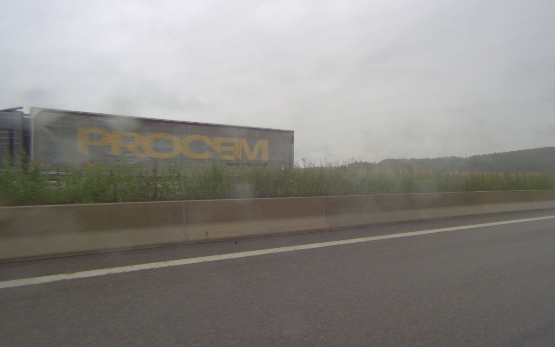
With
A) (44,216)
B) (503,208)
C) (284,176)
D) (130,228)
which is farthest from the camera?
(503,208)

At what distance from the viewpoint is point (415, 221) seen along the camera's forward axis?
9.63 metres

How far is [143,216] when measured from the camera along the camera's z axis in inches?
247

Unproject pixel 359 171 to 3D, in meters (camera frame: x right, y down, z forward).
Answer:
(2.53, -0.06, 10.20)

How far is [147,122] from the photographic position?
16.9 m

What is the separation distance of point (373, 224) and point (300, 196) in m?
2.29

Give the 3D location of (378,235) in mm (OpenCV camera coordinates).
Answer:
(2309, 1356, 7553)

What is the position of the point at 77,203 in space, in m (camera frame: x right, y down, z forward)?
(-3.80, 0.54, 6.31)

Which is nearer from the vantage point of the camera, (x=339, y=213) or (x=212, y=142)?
(x=339, y=213)

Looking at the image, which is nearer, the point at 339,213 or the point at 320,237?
the point at 320,237

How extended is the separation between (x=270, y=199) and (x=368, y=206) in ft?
10.1

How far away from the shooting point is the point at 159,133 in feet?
56.6

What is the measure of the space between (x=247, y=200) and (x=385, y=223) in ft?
13.2

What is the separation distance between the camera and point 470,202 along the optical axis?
38.0 ft

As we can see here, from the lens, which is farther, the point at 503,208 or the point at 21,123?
the point at 21,123

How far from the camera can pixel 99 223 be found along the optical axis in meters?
5.88

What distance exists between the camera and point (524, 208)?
12984mm

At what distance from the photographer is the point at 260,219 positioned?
742cm

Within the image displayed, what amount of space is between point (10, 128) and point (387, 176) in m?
15.5

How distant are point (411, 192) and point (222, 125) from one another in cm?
1172

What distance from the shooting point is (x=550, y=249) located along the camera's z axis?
6.28 meters

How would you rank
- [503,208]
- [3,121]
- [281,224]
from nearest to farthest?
[281,224]
[503,208]
[3,121]

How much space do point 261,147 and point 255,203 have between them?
13.0 metres
